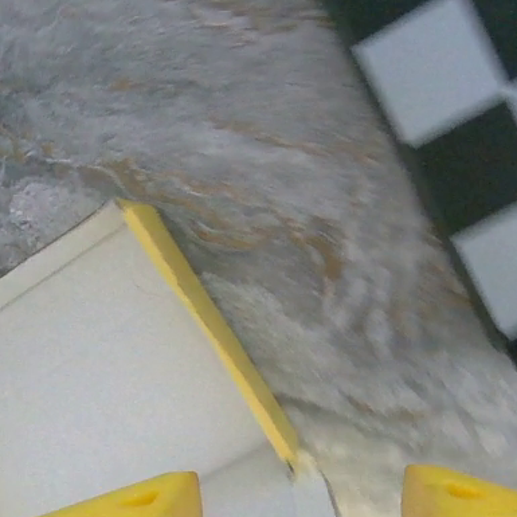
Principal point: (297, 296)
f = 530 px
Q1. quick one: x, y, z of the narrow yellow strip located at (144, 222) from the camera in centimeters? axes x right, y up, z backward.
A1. (-6.5, 3.1, -22.1)

